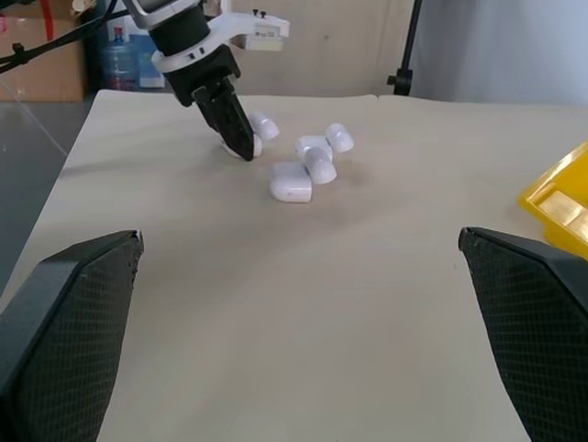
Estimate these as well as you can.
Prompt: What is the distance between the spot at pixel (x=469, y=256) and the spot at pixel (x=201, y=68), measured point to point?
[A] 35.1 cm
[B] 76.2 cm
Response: A

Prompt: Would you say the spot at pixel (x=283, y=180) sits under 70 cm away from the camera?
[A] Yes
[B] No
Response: A

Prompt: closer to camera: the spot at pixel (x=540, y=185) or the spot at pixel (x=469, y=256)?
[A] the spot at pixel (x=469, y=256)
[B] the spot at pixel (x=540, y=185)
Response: A

